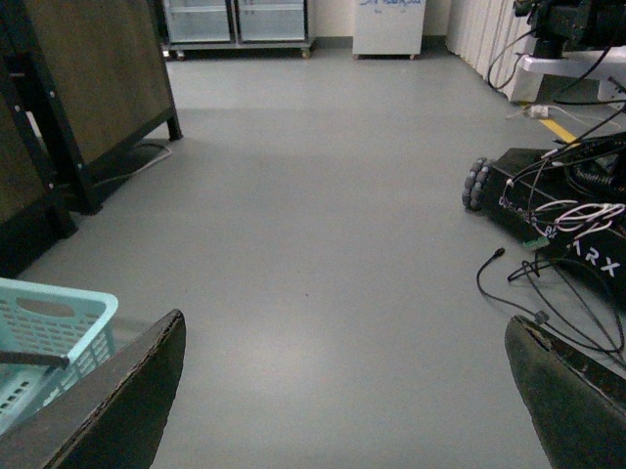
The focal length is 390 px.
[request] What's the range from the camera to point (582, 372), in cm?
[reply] It's roughly 7.5 cm from the lens.
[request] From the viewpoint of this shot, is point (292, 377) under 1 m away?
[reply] Yes
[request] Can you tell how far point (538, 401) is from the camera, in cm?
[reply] It's 8.6 cm away.
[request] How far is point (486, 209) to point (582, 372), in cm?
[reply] 107.7 cm
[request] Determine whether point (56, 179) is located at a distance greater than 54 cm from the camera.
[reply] Yes
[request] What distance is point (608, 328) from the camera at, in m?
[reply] Around 0.733 m.
